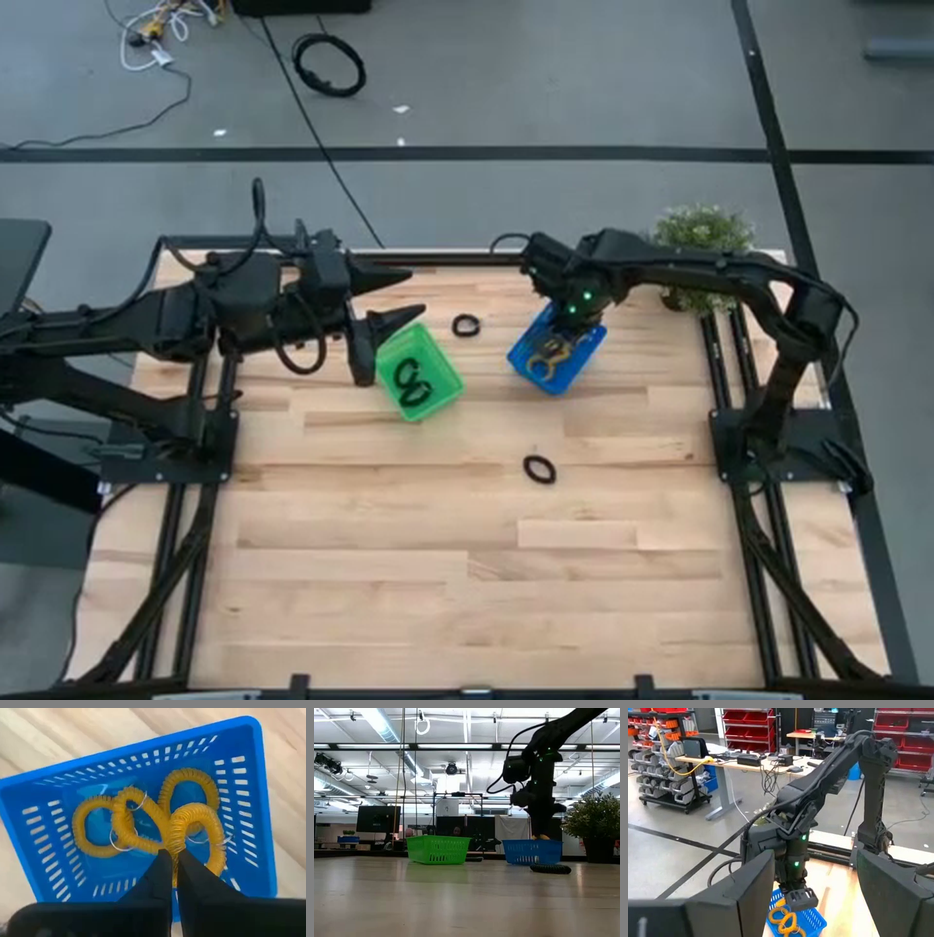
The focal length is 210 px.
Please report the distance between the fingertips and the blue basket @ (809,918). I need it in mm. No need to be exact. Leave out the unit. -> 446
